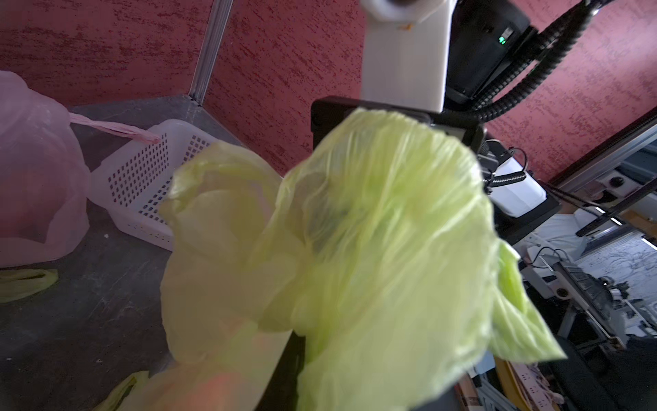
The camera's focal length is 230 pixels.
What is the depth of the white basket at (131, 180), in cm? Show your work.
True size ≈ 22.7 cm
Edge pixels: (123, 231), (170, 119)
Size in the image = √((170 - 123)² + (231 - 119)²) = 121 px
Distance from the camera = focal length × true size / size in the image = 230 × 22.7 / 121 = 43.1 cm
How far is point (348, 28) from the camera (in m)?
0.61
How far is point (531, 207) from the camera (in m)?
0.32
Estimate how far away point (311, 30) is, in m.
0.64
